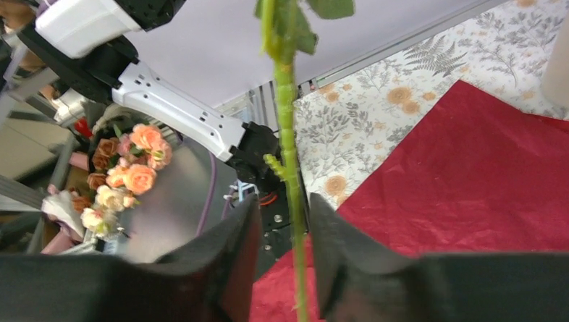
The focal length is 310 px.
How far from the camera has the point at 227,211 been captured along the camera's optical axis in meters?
0.631

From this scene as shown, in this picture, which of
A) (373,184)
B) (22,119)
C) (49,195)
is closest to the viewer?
(373,184)

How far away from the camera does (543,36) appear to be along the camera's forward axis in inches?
21.19

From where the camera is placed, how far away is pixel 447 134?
1.638 ft

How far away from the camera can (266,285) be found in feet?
1.653

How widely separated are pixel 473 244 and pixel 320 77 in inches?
19.80

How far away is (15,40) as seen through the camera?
1.817 ft

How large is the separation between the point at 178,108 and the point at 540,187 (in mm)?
515

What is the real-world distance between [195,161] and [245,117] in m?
0.165

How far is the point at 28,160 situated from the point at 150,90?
9.001 feet

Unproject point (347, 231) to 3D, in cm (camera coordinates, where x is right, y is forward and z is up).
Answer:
(1.9, 9.4, -2.1)

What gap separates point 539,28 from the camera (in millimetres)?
549

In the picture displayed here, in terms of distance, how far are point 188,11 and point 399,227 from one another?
1.907 ft

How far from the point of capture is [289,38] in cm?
9.8

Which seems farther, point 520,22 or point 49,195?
point 49,195

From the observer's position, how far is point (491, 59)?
0.559m

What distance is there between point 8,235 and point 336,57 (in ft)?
8.523

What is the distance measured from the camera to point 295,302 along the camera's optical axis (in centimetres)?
47.1

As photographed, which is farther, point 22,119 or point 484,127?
point 22,119

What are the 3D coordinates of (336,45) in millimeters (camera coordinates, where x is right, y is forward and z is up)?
(127, 757, 281)

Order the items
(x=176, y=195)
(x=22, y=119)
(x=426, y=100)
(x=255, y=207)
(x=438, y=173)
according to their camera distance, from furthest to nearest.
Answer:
(x=22, y=119)
(x=176, y=195)
(x=426, y=100)
(x=438, y=173)
(x=255, y=207)

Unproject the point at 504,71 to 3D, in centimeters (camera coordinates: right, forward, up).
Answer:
(38.0, 53.4, 15.4)
